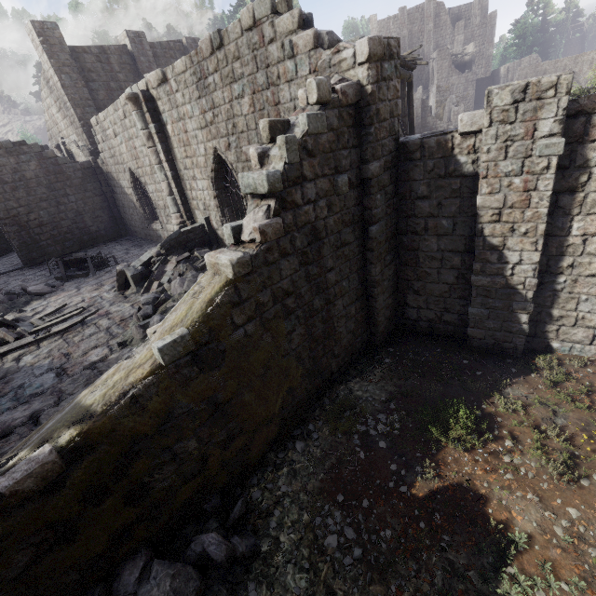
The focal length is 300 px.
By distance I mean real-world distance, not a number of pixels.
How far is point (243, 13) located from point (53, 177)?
16935mm

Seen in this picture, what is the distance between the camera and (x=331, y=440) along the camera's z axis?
6.71 metres

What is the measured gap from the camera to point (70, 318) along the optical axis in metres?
10.1

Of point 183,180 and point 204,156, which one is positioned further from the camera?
point 183,180

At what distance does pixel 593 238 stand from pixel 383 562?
25.0 ft

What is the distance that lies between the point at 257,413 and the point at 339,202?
190 inches

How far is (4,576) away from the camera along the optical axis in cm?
341

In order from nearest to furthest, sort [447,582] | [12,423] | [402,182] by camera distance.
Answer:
[447,582] → [12,423] → [402,182]

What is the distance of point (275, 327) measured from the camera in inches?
236

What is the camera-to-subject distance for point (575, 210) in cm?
636

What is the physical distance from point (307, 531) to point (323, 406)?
2.76 m

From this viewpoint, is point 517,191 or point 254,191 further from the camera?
point 517,191

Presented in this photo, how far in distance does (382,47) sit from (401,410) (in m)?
7.87

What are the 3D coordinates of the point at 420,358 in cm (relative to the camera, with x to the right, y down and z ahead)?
(354, 176, 861)

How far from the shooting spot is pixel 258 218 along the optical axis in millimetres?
5375

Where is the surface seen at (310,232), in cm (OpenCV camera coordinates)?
(26, -137, 623)

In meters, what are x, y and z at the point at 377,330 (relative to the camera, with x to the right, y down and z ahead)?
(2.38, 0.96, 8.91)

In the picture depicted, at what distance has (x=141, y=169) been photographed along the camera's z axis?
1518 centimetres

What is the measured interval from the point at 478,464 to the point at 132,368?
255 inches

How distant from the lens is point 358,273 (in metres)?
7.93

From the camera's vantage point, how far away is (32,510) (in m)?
3.51

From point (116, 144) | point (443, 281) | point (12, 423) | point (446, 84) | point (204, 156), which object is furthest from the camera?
point (446, 84)

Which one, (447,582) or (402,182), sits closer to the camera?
(447,582)
